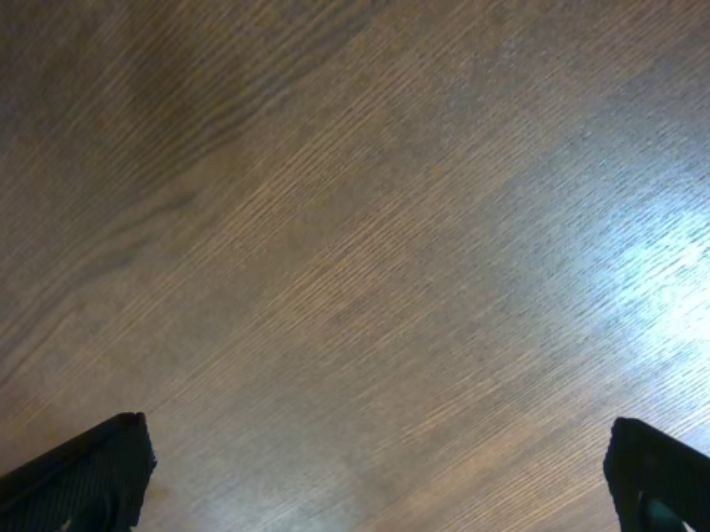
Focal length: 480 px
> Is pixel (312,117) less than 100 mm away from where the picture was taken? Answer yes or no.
no
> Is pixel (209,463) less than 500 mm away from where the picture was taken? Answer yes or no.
yes
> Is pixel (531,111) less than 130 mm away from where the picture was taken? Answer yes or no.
no
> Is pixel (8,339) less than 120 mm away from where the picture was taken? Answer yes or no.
no
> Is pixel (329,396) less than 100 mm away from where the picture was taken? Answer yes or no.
no
